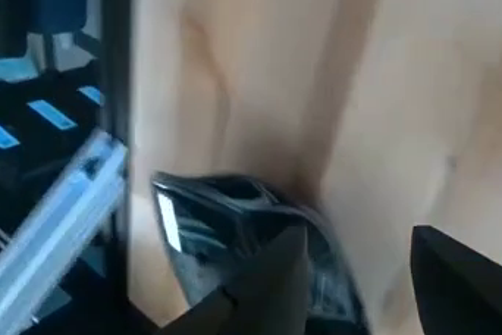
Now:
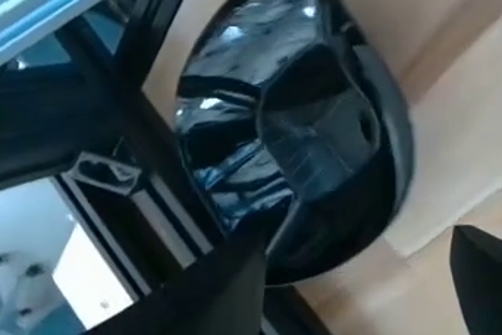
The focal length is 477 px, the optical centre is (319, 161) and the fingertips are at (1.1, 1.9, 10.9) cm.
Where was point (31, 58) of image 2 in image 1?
[44, 309]
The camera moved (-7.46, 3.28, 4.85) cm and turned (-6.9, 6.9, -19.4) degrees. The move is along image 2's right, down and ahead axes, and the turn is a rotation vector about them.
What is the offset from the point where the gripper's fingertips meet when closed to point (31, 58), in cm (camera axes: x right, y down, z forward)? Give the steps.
Same point in image 1: (44, 309)
Lens distortion: small
Without the rotation = (44, 309) rotated by (6.9, -6.9, 19.4) degrees = (-59, 144)
Shift in x = -59 - 31 = -90 px
Pixels from centre = -59 - 319 = -378 px
Depth = (focal length * move right - pixels from centre * move ahead) / shift = (477 * (-7.46) - (-378) * 4.85) / (-90) = (-3558.42 - (-1833.3)) / (-90) = -1725.12 / (-90) = 19.2 cm
Right of the camera = (x - centre x) * depth / focal length = (31 - 319) * 19.2 / 477 = -11.6 cm
Down from the camera = (y - centre y) * depth / focal length = (58 - 161) * 19.2 / 477 = -4.1 cm
Offset = (right, down, depth) - fingertips = (-11.6, -4.1, 19.2) - (1.1, 1.9, 10.9) = (-12.7, -6.0, 8.3) cm
Between the fingers? no
